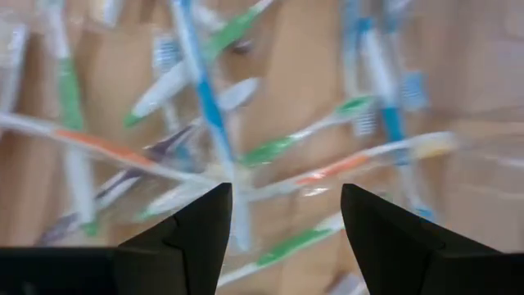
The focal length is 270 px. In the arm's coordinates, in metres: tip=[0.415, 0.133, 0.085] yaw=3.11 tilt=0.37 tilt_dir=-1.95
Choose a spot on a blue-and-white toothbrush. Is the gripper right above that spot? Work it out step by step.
Blue-and-white toothbrush: pixel (241, 224)
Going straight down, the gripper lands at: (258, 172)
Error right in the picture ≈ -0.013 m
Error up in the picture ≈ -0.038 m
Picture right, in the arm's axes = (cos(yaw), sin(yaw)) = (cos(3.11), sin(3.11)) = (-1.000, 0.032)
Picture up, in the arm's axes = (-sin(yaw), cos(yaw)) = (-0.032, -1.000)
Move = error right · picture right + error up · picture up = -0.013 · (-1.000, 0.032) + (-0.038) · (-0.032, -1.000) = (0.014, 0.038) m
New position = tip + move = (0.415, 0.133) + (0.014, 0.038) = (0.429, 0.171) m
Distance to move = √(0.014² + 0.038²) = 0.040 m
Lined up (within 0.02 m)? 0.040 ≥ 0.02, so no
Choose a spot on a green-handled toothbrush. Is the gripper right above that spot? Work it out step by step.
Green-handled toothbrush: pixel (263, 155)
Going straight down, the gripper lands at: (258, 172)
Error right in the picture ≈ 0.003 m
Error up in the picture ≈ 0.013 m
Picture right, in the arm's axes = (cos(yaw), sin(yaw)) = (cos(3.11), sin(3.11)) = (-1.000, 0.032)
Picture up, in the arm's axes = (-sin(yaw), cos(yaw)) = (-0.032, -1.000)
Move = error right · picture right + error up · picture up = 0.003 · (-1.000, 0.032) + 0.013 · (-0.032, -1.000) = (-0.003, -0.013) m
New position = tip + move = (0.415, 0.133) + (-0.003, -0.013) = (0.412, 0.120) m
Distance to move = √((-0.003)² + (-0.013)²) = 0.013 m
Lined up (within 0.02 m)? 0.013 < 0.02, so yes
